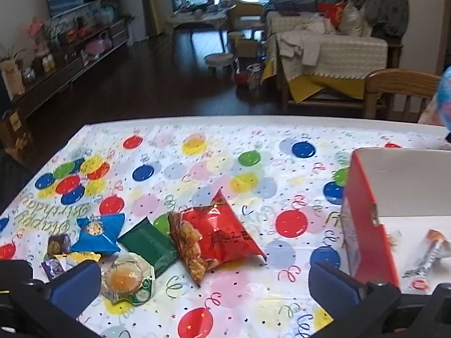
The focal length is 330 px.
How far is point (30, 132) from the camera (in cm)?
220.7
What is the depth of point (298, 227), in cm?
41.1
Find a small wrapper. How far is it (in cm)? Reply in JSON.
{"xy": [129, 279], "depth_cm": 33.8}
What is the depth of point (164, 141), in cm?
61.1
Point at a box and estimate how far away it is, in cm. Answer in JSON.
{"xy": [410, 192], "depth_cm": 37.0}
